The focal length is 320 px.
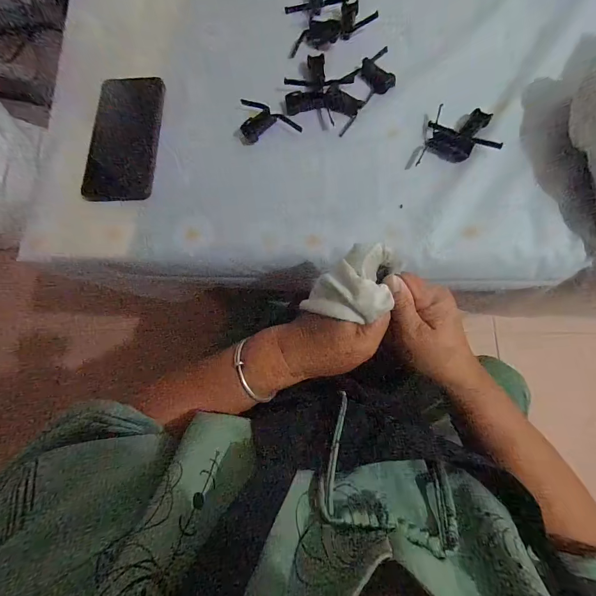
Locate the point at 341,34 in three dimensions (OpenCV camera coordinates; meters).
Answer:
(0.056, -0.337, 0.404)

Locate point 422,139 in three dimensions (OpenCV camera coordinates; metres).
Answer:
(0.146, -0.185, 0.371)

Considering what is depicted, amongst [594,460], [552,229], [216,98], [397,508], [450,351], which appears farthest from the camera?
[594,460]

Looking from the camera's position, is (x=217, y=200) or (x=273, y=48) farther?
(x=273, y=48)

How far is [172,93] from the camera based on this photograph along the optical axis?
0.394m

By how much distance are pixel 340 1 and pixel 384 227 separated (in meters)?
0.318

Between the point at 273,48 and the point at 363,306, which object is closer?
the point at 363,306

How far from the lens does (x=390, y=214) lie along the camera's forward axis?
35.1 centimetres

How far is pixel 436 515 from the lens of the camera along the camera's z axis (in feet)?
0.696

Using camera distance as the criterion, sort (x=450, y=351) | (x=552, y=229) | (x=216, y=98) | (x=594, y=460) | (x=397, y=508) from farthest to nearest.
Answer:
(x=594, y=460) → (x=216, y=98) → (x=552, y=229) → (x=450, y=351) → (x=397, y=508)

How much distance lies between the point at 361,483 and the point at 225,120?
0.401 metres

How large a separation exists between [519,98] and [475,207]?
0.518ft

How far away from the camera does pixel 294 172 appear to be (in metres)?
0.373

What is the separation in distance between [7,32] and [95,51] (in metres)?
1.052

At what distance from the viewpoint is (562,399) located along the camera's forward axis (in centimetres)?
85.0

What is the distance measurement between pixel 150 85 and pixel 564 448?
3.990 feet

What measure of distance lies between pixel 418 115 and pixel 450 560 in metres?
0.423

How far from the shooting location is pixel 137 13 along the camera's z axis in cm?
42.1

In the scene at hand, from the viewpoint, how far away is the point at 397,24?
1.344 ft

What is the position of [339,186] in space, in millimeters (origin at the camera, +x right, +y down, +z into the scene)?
(48, -128, 364)

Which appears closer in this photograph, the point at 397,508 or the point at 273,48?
the point at 397,508

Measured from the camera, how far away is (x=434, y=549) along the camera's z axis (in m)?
0.192

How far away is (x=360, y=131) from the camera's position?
0.375 m
